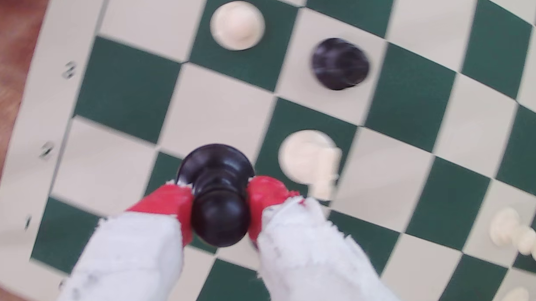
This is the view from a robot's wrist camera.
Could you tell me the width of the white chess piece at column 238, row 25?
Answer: 0.8 inches.
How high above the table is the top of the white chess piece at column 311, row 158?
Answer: 1.5 inches.
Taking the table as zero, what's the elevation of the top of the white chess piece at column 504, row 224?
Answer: 0.6 inches.
